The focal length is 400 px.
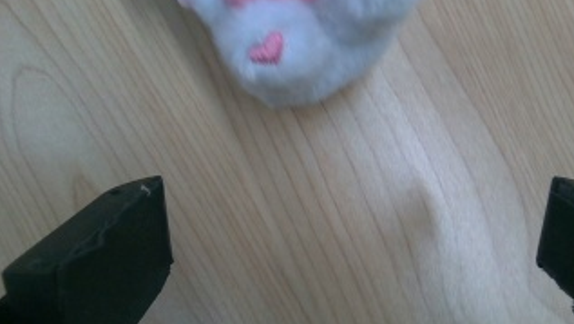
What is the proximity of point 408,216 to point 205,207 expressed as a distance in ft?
0.230

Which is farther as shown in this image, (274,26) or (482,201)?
(482,201)

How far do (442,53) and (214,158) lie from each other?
8.9 cm

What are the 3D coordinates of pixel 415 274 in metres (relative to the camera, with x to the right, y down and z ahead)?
(0.045, 0.039, 0.132)

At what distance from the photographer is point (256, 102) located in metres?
0.140

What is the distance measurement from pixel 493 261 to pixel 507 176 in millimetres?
30

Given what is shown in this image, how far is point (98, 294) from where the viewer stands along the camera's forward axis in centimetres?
6.7

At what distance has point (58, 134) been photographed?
142 mm

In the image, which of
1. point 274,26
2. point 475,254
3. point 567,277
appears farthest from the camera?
point 475,254

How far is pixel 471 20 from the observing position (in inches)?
5.42

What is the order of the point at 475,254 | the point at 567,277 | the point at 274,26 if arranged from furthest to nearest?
1. the point at 475,254
2. the point at 274,26
3. the point at 567,277

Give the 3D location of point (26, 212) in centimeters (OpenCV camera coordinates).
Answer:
(-8.9, 1.7, 14.1)

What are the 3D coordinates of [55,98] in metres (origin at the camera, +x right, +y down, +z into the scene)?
(-0.080, -0.022, 0.143)

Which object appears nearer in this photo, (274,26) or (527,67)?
(274,26)

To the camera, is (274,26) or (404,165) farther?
(404,165)

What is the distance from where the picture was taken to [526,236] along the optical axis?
13.1 cm

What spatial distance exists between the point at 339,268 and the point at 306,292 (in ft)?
0.045

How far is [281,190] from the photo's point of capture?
0.137 m

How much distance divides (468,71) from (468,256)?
0.065 m

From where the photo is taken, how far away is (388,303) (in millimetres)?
132

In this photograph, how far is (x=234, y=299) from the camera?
5.32 inches

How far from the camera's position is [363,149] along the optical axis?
13.6 cm

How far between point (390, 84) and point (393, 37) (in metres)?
0.017
